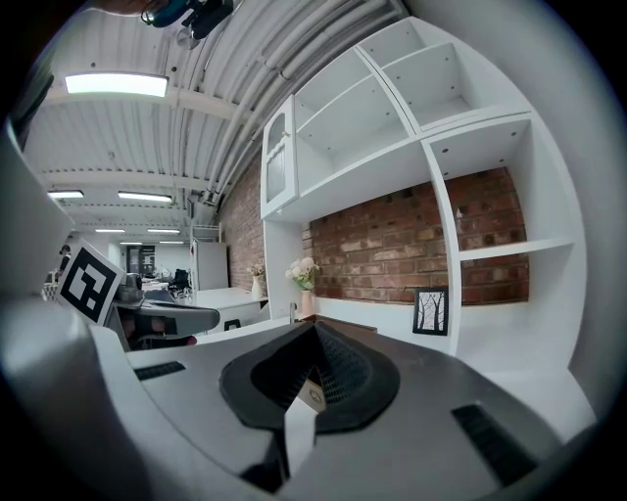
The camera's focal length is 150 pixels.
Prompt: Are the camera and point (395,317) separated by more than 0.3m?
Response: Yes

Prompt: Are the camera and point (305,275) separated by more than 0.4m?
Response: Yes

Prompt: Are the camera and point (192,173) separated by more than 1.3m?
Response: Yes

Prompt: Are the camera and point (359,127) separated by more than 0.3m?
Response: Yes

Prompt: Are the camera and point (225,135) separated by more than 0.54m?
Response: Yes

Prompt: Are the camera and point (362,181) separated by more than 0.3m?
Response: Yes

